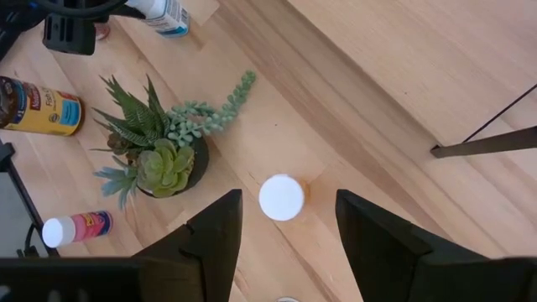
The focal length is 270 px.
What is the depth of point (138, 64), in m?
0.425
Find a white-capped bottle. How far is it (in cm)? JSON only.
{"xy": [164, 12], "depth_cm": 35.1}
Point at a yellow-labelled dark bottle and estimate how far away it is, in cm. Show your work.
Pixel: (39, 109)
Edges: (37, 132), (42, 87)
Apparent span = √((42 - 37)² + (132 - 87)²) = 45 px
True span ≈ 6.6 cm
Distance = focal length · true span / apparent span = 270 · 6.6 / 45 = 39.6 cm
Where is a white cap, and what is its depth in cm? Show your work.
Pixel: (282, 192)
Edges: (281, 174), (281, 221)
Apparent span = 221 - 174 = 47 px
True span ≈ 4.5 cm
Distance = focal length · true span / apparent span = 270 · 4.5 / 47 = 25.9 cm
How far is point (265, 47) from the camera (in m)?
0.357
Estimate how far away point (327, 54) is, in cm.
33.0
